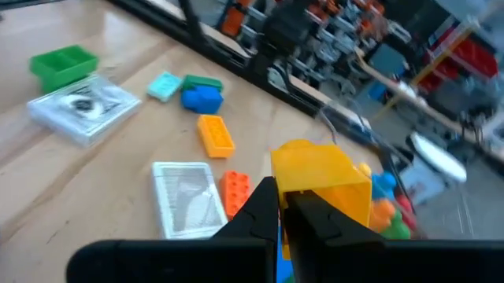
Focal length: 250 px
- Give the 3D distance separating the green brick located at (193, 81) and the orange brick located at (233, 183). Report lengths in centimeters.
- Around 18.7 cm
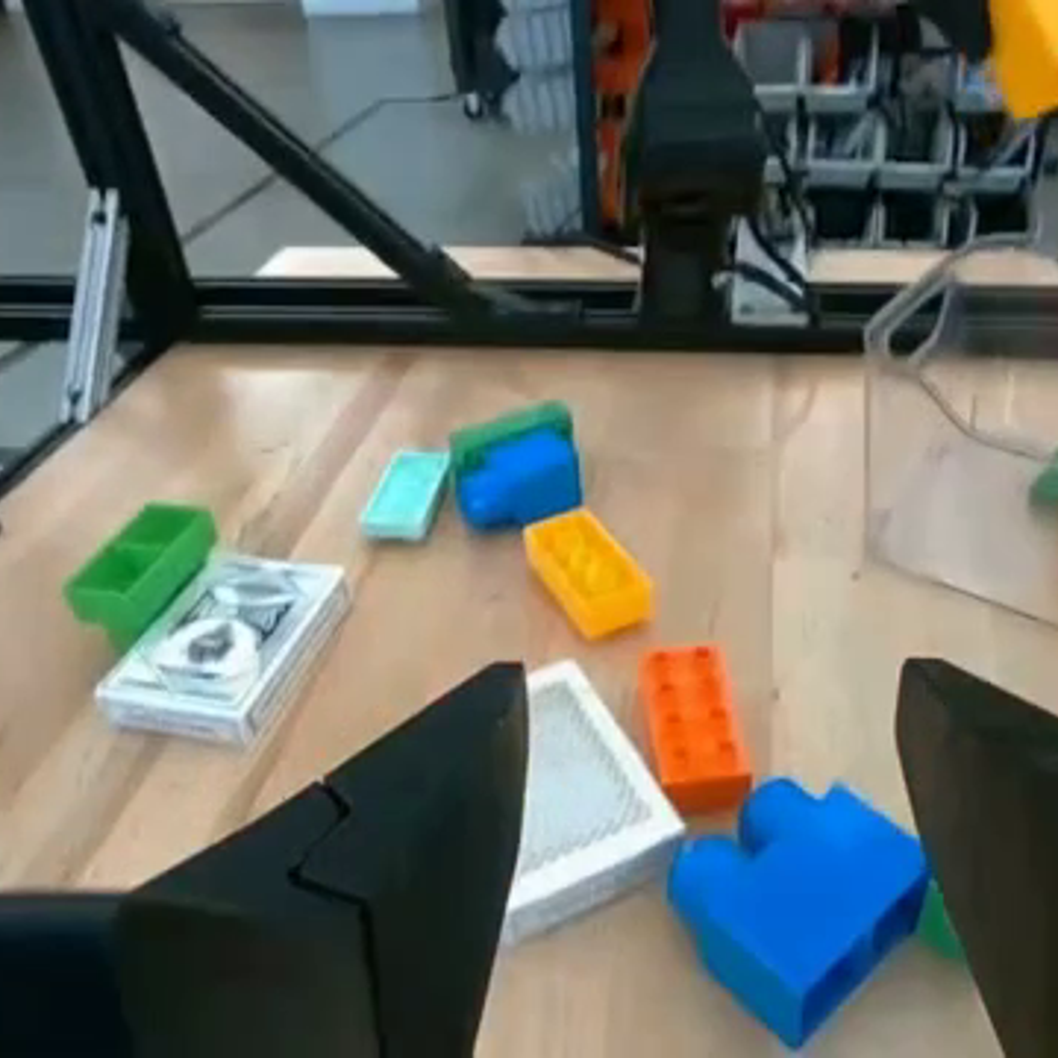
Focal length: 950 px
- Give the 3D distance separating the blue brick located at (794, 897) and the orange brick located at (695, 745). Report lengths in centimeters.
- Around 7.4 cm
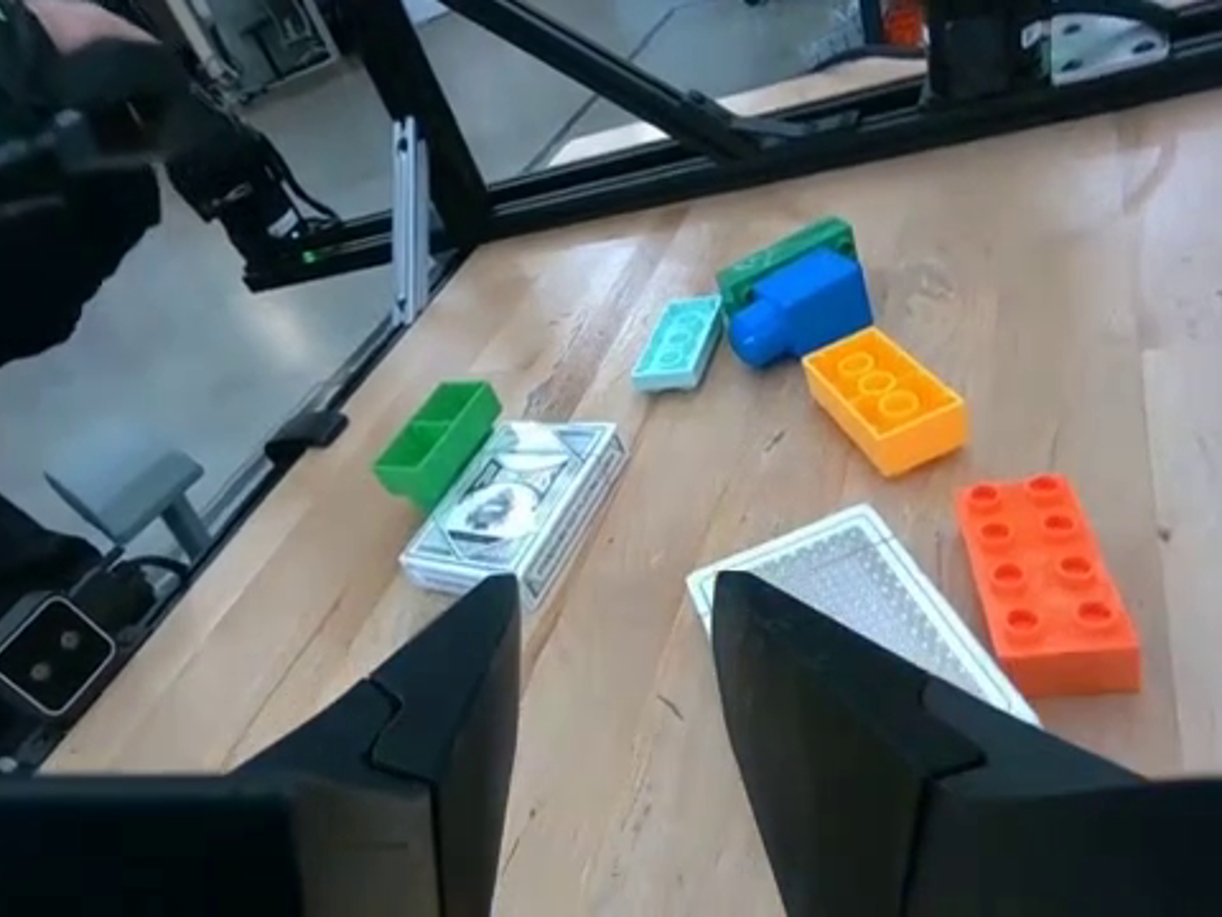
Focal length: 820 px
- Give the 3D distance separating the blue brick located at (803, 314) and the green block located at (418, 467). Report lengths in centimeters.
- Around 18.2 cm
